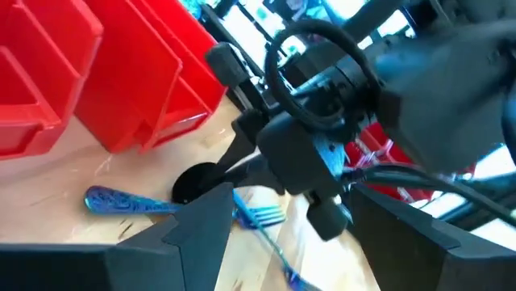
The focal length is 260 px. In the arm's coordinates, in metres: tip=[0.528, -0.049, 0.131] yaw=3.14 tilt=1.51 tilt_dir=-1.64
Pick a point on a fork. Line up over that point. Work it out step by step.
Fork: at (108, 201)
Going straight down, the gripper lands: below the image
Gap right in the image ≈ -0.047 m
Gap up in the image ≈ 0.049 m
Image right, in the arm's axes = (cos(yaw), sin(yaw)) = (cos(3.14), sin(3.14)) = (-1.000, 0.002)
Image up, in the arm's axes = (-sin(yaw), cos(yaw)) = (-0.002, -1.000)
Move = gap right · image right + gap up · image up = -0.047 · (-1.000, 0.002) + 0.049 · (-0.002, -1.000) = (0.047, -0.049) m
Target = tip + move = (0.528, -0.049) + (0.047, -0.049) = (0.575, -0.098) m
Distance to move = √(0.047² + (-0.049)²) = 0.068 m
Lined up before the move (within 0.02 m)? 0.068 ≥ 0.02, so no
